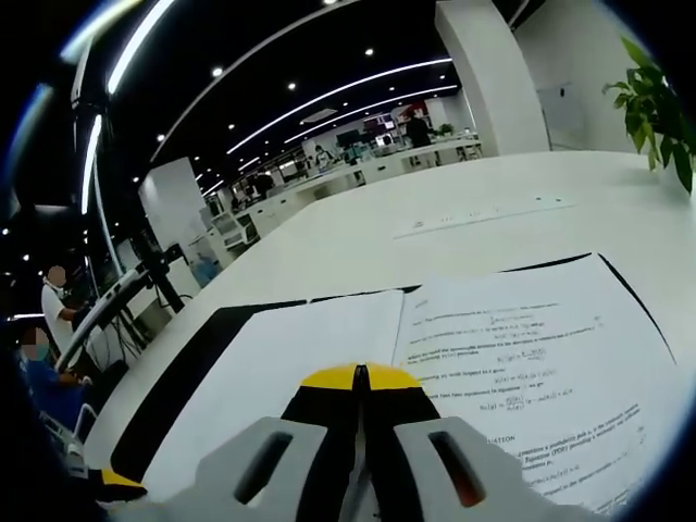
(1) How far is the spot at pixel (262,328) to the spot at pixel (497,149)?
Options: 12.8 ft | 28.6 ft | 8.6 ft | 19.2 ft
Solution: 8.6 ft
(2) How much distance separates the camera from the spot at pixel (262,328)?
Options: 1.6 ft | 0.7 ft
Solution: 0.7 ft
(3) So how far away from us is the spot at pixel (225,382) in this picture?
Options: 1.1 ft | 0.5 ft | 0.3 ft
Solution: 0.5 ft
